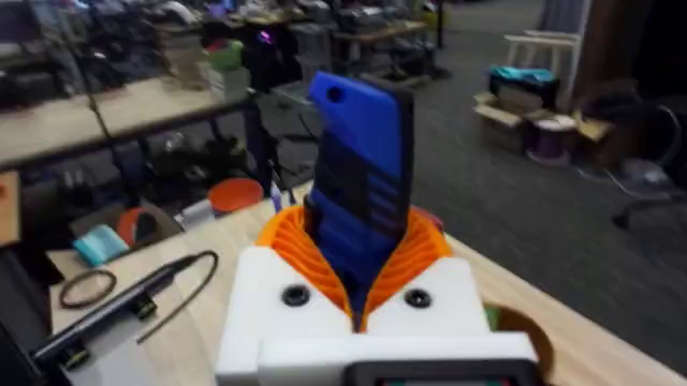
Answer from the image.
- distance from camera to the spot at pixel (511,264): 2.17 metres.
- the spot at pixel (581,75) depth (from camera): 3.19 metres.
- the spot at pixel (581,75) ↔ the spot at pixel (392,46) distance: 2.34 metres.
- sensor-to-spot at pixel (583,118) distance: 3.09 metres.
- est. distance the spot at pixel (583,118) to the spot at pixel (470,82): 2.14 metres.
